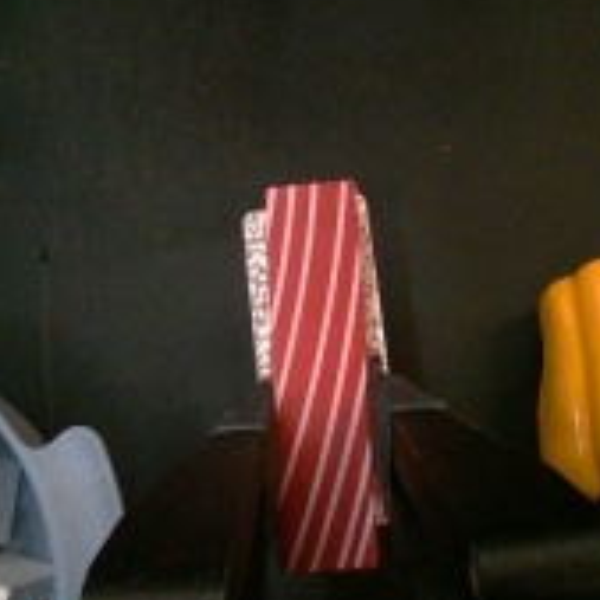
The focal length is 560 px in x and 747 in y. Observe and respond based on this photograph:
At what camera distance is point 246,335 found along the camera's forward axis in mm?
171

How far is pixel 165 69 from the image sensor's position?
188 mm

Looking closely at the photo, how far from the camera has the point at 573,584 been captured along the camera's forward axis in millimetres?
70

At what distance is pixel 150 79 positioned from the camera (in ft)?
0.615

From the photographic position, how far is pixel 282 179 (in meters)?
0.178

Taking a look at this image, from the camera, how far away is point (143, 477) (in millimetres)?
167

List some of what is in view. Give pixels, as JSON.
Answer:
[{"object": "striped salmon", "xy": [324, 431]}, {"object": "rice", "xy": [260, 289]}]

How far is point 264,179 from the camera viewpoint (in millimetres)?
179
